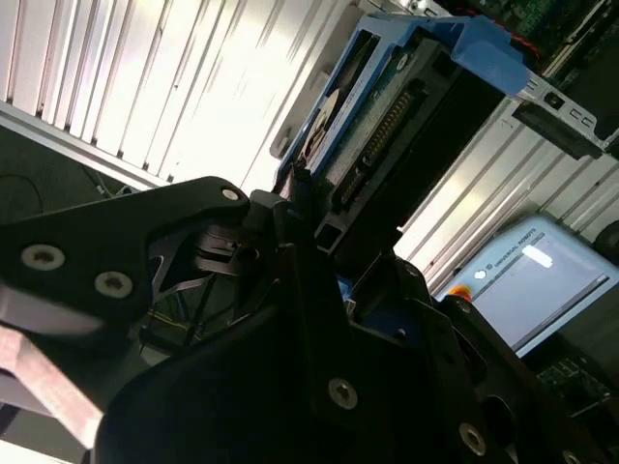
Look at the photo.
From the camera's viewpoint, the closer of the surface at (33, 344) and the disk located at (382, 116) is the surface at (33, 344).
From the camera's viewpoint, the closer of the surface at (577, 45) and the surface at (425, 173) is the surface at (425, 173).
From the camera's viewpoint, the closer of the surface at (221, 48) and the surface at (255, 205) is the surface at (255, 205).
From the camera's viewpoint, the closer of the surface at (314, 227) and the surface at (165, 154) is the surface at (314, 227).
The disk located at (382, 116) and the surface at (33, 344) sit about 101 mm from each other.
The segment joining the surface at (255, 205) and the surface at (577, 45) has a length of 519 mm.
